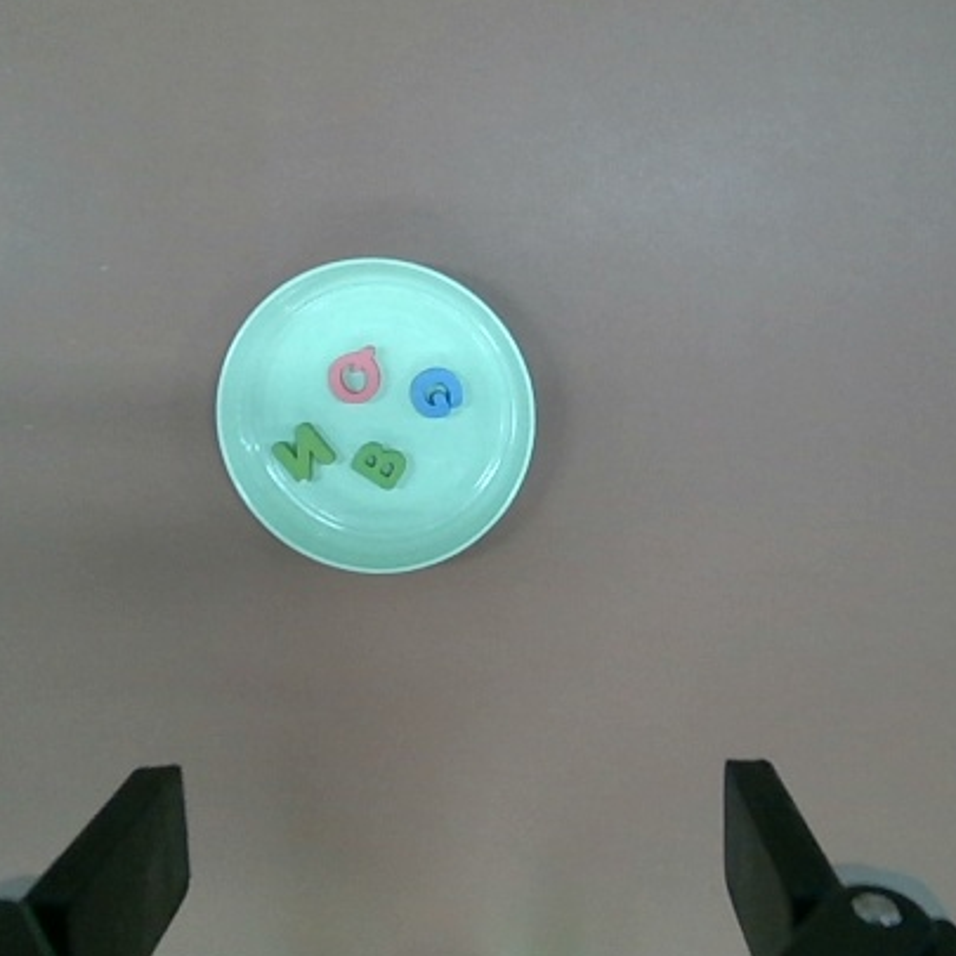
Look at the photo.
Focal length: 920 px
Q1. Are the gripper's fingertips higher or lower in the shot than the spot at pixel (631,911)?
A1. Higher

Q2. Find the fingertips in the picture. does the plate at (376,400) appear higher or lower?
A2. Higher

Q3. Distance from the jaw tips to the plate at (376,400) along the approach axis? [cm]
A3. 43.1 centimeters

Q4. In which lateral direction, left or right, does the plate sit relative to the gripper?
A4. Left

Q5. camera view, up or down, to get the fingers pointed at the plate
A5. Up

